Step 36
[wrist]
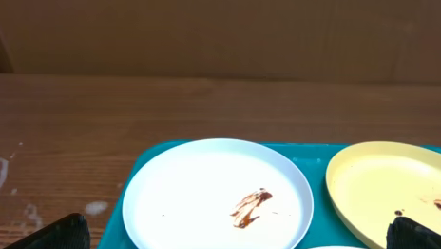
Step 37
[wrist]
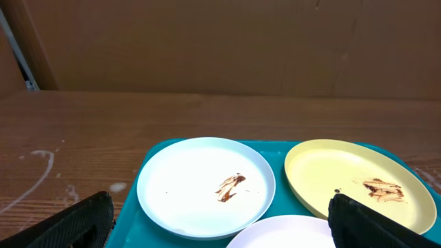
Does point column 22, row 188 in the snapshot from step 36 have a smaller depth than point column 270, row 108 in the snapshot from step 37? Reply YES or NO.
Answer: YES
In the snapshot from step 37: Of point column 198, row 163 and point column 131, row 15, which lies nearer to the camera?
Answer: point column 198, row 163
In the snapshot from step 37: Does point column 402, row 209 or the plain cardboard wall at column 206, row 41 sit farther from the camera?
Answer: plain cardboard wall at column 206, row 41
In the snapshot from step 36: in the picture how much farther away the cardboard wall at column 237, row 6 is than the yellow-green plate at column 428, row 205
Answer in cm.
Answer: 23.8
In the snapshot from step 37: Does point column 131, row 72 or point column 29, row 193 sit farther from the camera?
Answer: point column 131, row 72
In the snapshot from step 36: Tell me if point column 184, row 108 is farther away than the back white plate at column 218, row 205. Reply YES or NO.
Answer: YES
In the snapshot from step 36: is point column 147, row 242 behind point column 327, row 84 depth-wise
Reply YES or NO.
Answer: NO
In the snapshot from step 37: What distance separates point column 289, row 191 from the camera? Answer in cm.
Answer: 31.9
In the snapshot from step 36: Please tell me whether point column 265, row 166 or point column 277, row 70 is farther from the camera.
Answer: point column 277, row 70
